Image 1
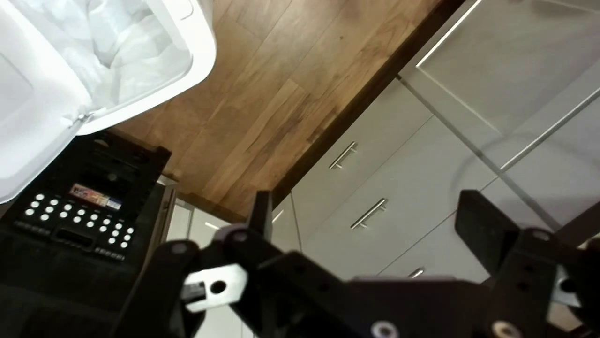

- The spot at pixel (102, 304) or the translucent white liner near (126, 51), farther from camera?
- It would be the spot at pixel (102, 304).
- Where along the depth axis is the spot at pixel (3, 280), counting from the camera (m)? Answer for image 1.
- Its depth is about 0.816m.
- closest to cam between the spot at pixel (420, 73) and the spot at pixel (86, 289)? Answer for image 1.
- Looks like the spot at pixel (86, 289).
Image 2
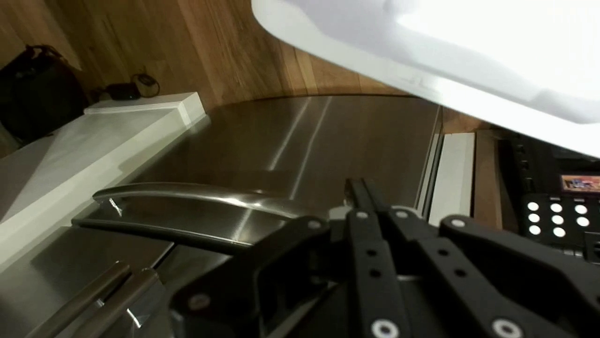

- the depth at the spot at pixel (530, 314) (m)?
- Around 0.076m.
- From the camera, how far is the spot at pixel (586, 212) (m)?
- I'd say 0.613m.
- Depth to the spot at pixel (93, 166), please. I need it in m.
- 1.023m, roughly.
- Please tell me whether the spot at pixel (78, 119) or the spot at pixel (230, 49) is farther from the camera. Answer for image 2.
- That would be the spot at pixel (78, 119).
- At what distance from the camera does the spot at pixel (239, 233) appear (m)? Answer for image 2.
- 0.637m, roughly.
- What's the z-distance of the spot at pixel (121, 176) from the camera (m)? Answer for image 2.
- Somewhere near 1.097m.
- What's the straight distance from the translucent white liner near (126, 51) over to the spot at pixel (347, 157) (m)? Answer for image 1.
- About 0.713m apart.
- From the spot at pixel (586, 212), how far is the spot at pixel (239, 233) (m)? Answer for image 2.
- Roughly 0.623m in a straight line.
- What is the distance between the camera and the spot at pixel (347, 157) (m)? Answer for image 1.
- Approximately 1.165m.
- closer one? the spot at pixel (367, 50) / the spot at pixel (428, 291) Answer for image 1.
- It looks like the spot at pixel (428, 291) is nearer.
